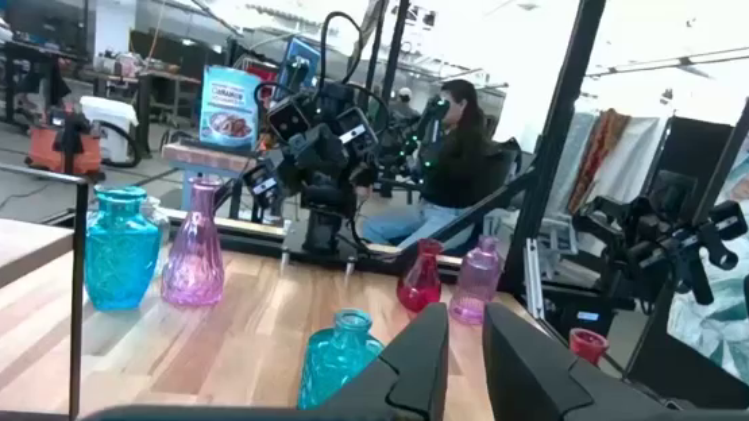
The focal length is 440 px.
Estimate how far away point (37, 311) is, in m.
0.433
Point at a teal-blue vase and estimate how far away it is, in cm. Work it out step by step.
Pixel: (123, 238)
Opposite edges: (122, 188), (122, 309)
Span in the image = 309 − 188 = 121 px
True span ≈ 13.1 cm
Distance = focal length × true span / span in the image = 440 × 13.1 / 121 = 47.6 cm
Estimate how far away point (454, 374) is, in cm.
50.5
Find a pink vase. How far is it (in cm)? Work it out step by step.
Pixel: (192, 282)
Opposite edges: (192, 178), (192, 305)
Span in the image = 305 − 178 = 127 px
True span ≈ 14.8 cm
Distance = focal length × true span / span in the image = 440 × 14.8 / 127 = 51.3 cm
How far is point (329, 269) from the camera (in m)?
0.740
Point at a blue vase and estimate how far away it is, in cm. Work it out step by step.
Pixel: (342, 351)
Opposite edges: (301, 384), (370, 323)
Span in the image = √((370 − 301)² + (384 − 323)²) = 92 px
True span ≈ 7.3 cm
Distance = focal length × true span / span in the image = 440 × 7.3 / 92 = 34.9 cm
